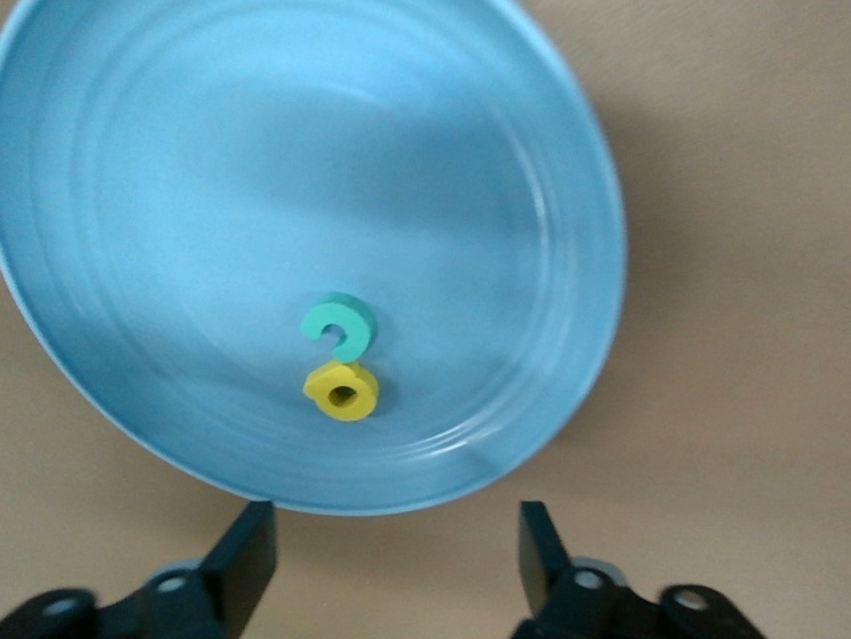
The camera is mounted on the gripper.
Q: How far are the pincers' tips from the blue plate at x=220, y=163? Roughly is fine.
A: approx. 13 centimeters
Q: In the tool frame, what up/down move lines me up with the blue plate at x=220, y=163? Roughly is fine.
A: up: 11 centimeters
